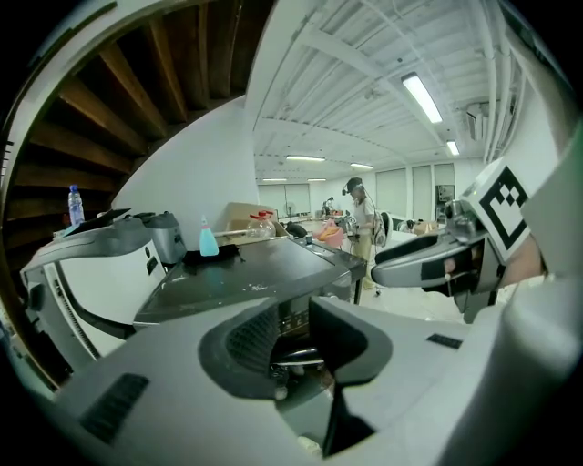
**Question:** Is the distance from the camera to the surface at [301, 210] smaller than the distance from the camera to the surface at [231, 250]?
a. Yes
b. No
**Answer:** b. No

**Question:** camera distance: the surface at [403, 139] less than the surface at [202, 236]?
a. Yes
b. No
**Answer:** b. No

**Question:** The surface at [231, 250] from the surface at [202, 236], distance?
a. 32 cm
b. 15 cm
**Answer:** b. 15 cm

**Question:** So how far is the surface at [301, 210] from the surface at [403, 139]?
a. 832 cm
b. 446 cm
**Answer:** b. 446 cm

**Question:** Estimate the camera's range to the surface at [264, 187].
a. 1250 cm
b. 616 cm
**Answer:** b. 616 cm

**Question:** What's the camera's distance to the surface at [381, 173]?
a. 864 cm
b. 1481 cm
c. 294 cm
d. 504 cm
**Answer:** d. 504 cm

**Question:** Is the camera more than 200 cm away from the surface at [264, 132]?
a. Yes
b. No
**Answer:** a. Yes

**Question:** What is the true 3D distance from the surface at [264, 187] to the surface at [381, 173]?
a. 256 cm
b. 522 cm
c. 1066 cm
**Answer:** b. 522 cm

